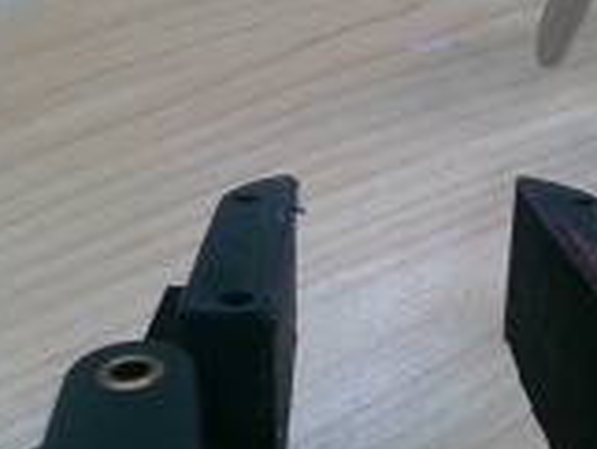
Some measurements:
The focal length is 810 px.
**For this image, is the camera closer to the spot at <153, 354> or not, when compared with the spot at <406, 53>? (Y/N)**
Y.

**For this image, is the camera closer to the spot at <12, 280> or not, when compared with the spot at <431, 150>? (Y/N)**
Y.

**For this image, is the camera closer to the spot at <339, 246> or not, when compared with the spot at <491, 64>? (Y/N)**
Y.

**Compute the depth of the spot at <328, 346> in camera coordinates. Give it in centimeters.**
~15.3 cm.

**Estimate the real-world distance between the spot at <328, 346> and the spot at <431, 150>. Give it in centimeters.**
~6.3 cm.

